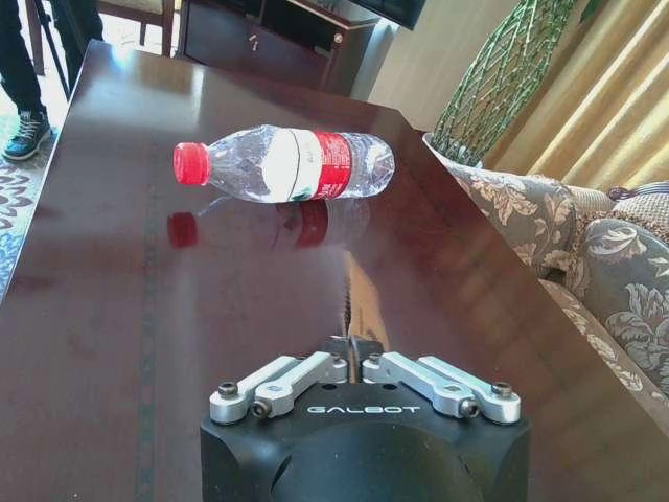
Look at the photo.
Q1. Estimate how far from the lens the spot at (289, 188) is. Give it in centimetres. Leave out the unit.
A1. 34.4

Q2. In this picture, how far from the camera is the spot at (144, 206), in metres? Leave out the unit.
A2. 0.320

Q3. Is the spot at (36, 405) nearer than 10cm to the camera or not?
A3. No.

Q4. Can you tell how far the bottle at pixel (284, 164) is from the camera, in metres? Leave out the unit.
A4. 0.335

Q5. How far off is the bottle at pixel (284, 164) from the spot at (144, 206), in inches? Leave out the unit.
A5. 4.5

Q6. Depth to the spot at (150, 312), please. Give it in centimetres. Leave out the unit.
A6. 25.3

